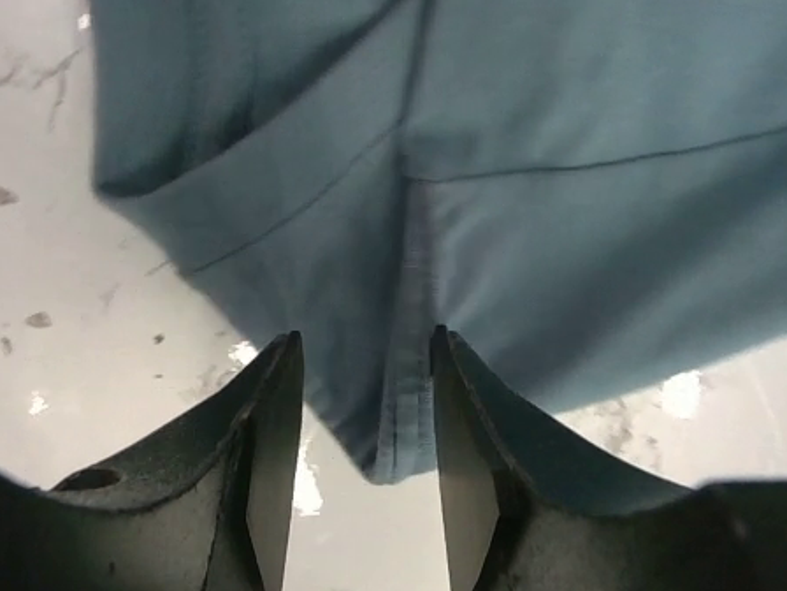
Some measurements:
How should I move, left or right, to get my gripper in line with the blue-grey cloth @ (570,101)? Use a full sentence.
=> To grasp the blue-grey cloth, the jaws have to slide right.
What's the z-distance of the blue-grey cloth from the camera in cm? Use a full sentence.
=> Looking through the camera, the blue-grey cloth is about 14.7 cm away.
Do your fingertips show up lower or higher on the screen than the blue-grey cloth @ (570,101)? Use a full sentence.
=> The fingertips are lower in the image.
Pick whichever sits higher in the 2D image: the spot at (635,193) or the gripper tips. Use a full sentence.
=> In the 2D image, the spot at (635,193) appears higher than the gripper tips.
